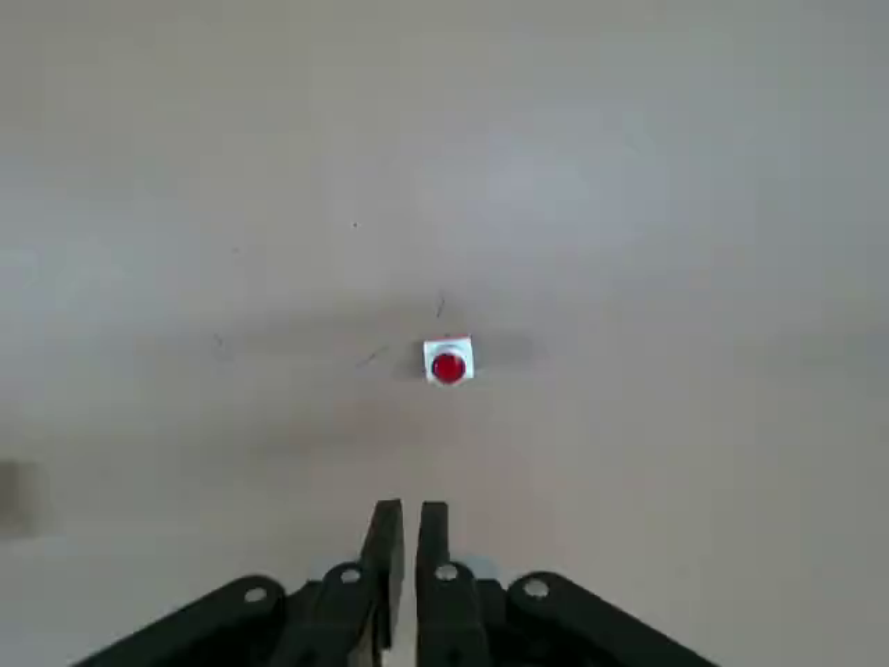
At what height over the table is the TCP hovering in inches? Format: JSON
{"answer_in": 12.2}
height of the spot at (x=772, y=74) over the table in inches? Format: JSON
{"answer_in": 0.0}
